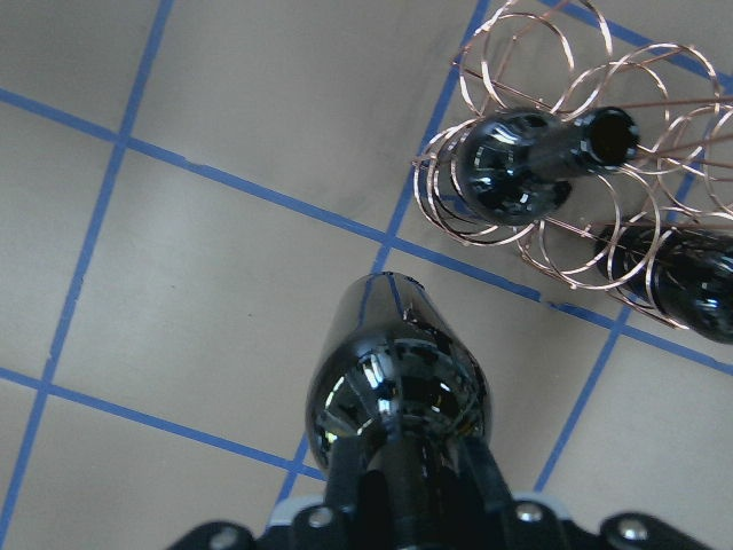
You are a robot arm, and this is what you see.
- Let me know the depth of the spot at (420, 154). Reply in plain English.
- Approximately 472 mm.
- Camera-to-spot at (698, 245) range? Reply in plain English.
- 355 mm or so.
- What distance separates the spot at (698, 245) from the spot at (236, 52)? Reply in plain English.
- Just about 385 mm.
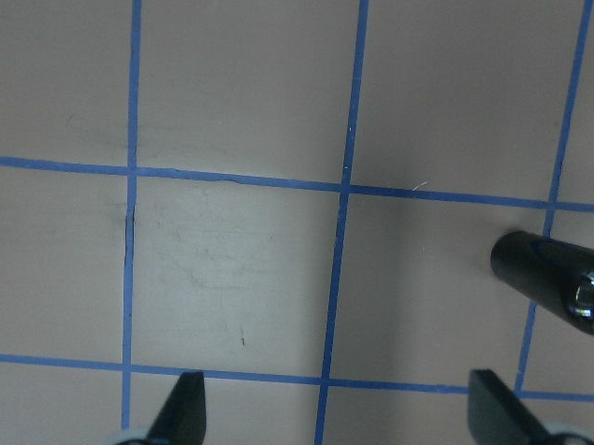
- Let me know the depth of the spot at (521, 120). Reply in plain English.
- Approximately 481 mm.
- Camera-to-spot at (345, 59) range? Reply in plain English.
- 469 mm or so.
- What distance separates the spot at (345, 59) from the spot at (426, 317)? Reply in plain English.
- Just about 312 mm.
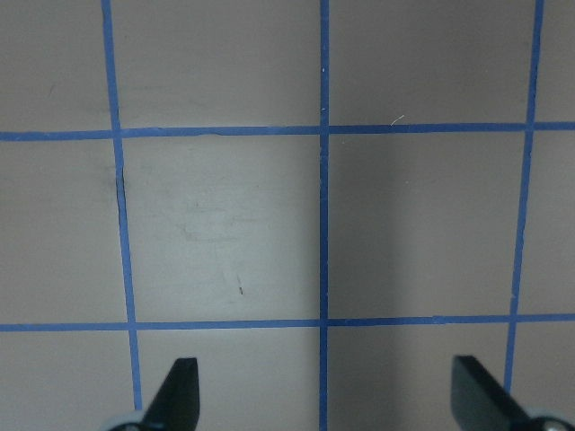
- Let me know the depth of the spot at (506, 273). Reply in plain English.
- Approximately 515 mm.
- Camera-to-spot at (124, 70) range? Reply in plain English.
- 467 mm or so.
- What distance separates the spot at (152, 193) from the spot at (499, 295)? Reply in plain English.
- Just about 444 mm.
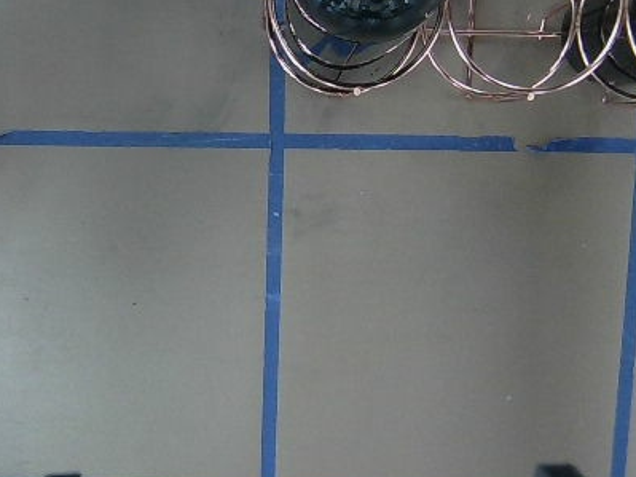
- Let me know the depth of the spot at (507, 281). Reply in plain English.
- Approximately 498 mm.
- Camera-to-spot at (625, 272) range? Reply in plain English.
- 502 mm or so.
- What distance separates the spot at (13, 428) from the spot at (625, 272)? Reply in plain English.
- Just about 422 mm.
